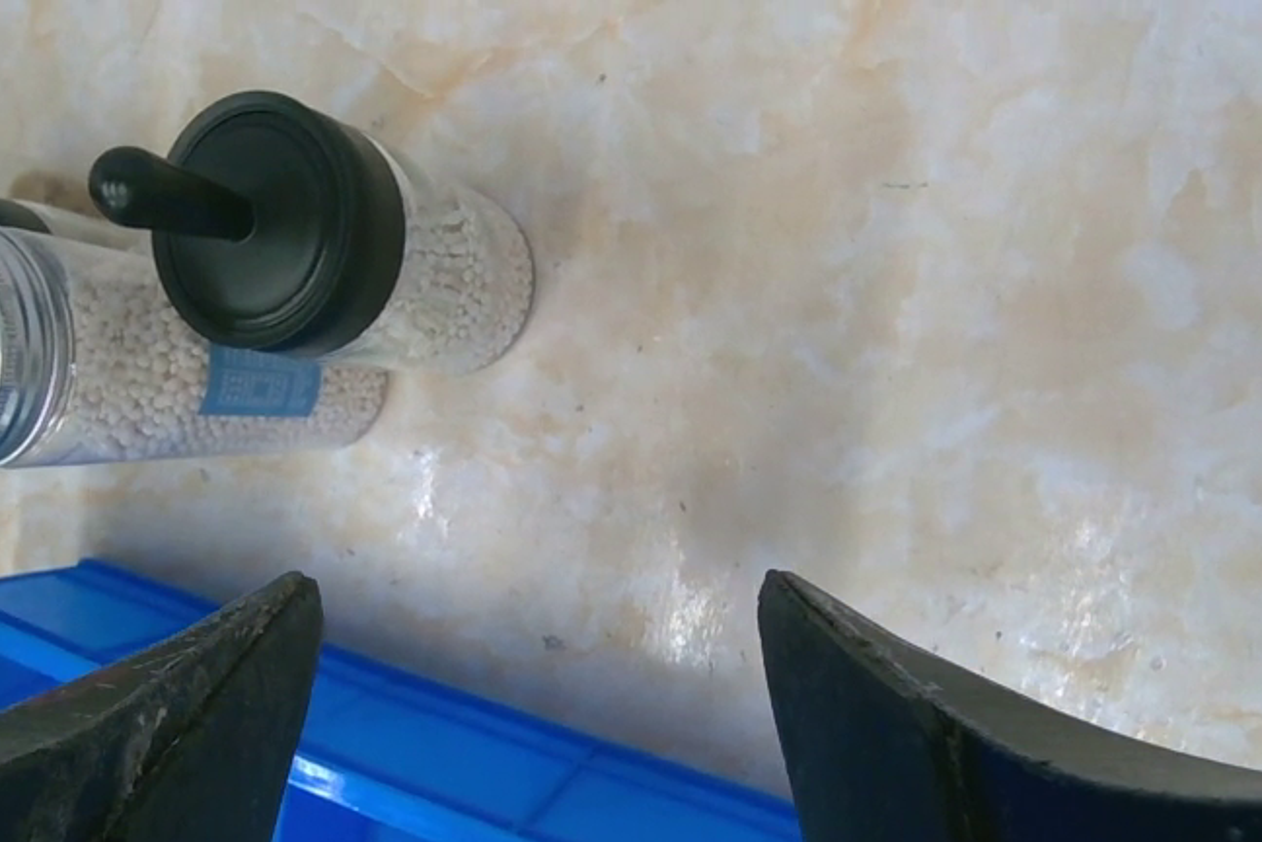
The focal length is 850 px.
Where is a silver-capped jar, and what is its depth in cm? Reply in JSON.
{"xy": [24, 359], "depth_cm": 18.4}
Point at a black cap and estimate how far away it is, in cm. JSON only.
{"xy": [271, 209], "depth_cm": 19.7}
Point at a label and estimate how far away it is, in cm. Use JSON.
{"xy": [259, 384], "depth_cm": 25.0}
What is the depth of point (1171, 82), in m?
0.23
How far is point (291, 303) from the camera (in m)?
0.20
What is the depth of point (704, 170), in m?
0.27
